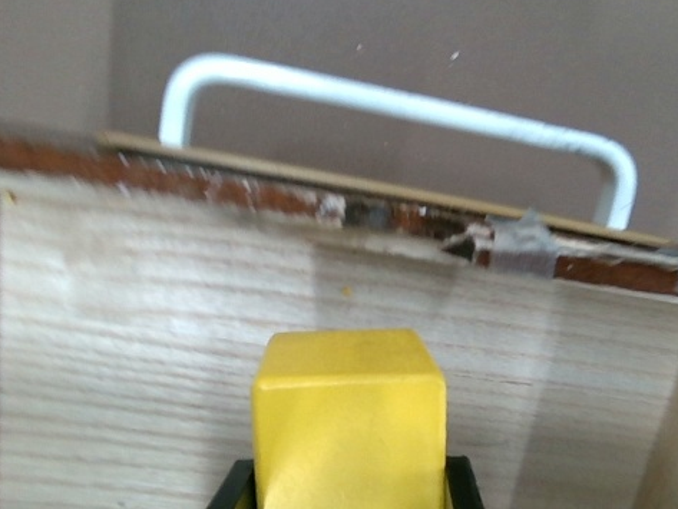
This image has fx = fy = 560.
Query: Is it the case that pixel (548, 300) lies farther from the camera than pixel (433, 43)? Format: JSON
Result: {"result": false}
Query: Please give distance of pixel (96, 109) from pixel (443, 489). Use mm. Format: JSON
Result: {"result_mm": 282}
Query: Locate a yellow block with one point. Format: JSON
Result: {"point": [350, 463]}
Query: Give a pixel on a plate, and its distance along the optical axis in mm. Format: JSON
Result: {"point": null, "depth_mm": null}
